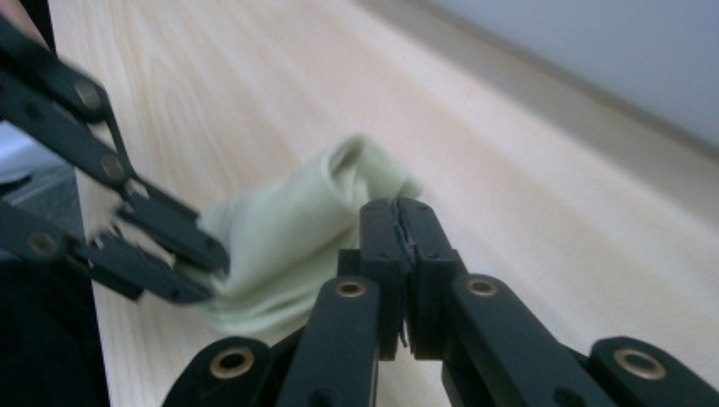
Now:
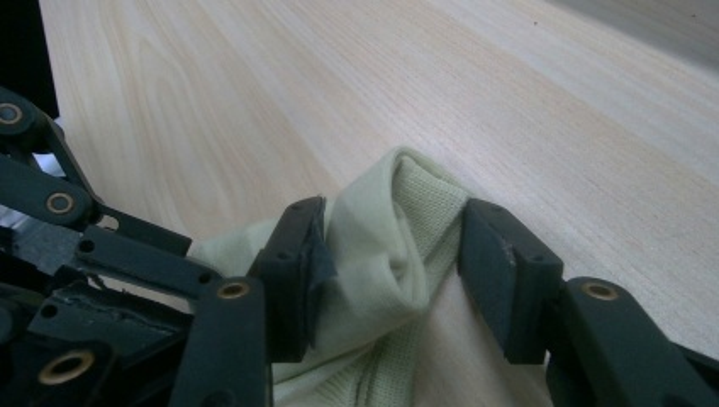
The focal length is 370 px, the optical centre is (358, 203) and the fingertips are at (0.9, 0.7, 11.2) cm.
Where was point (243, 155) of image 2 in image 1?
[241, 158]
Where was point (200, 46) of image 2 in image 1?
[210, 73]
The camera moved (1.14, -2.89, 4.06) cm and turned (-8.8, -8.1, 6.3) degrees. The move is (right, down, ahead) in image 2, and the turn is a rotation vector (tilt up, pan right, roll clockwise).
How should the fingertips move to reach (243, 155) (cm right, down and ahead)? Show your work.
Same point in image 1: (241, 158)
Lens distortion: small
Corrected for the turn = (241, 158) rotated by (8.8, 8.1, -6.3) degrees = (287, 112)
Disparity in x = 287 - 243 = 44 px
Pixels from centre = 287 - 358 = -71 px
Depth = (focal length × move right - pixels from centre × move ahead) / disparity = (370 × 1.14 - (-71) × 4.06) / 44 = (421.8 - (-288.26)) / 44 = 710.06 / 44 = 16.1 cm
Right of the camera = (x - centre x) × depth / focal length = (243 - 358) × 16.1 / 370 = -5.0 cm
Down from the camera = (y - centre y) × depth / focal length = (155 - 203) × 16.1 / 370 = -2.1 cm
From the fingertips = (right, down, depth) - fingertips = (-5.0, -2.1, 16.1) - (0.9, 0.7, 11.2) = (-5.9, -2.8, 4.9) cm
Between the fingers? no
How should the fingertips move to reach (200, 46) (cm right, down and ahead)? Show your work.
Same point in image 1: (210, 73)
Lens distortion: small
Corrected for the turn = (210, 73) rotated by (8.8, 8.1, -6.3) degrees = (244, 28)
Disparity in x = 244 - 200 = 44 px
Pixels from centre = 244 - 358 = -114 px
Depth = (focal length × move right - pixels from centre × move ahead) / disparity = (370 × 1.14 - (-114) × 4.06) / 44 = (421.8 - (-462.84)) / 44 = 884.64 / 44 = 20.1 cm
Right of the camera = (x - centre x) × depth / focal length = (200 - 358) × 20.1 / 370 = -8.6 cm
Down from the camera = (y - centre y) × depth / focal length = (46 - 203) × 20.1 / 370 = -8.5 cm
From the fingertips = (right, down, depth) - fingertips = (-8.6, -8.5, 20.1) - (0.9, 0.7, 11.2) = (-9.5, -9.2, 8.9) cm
Between the fingers? no
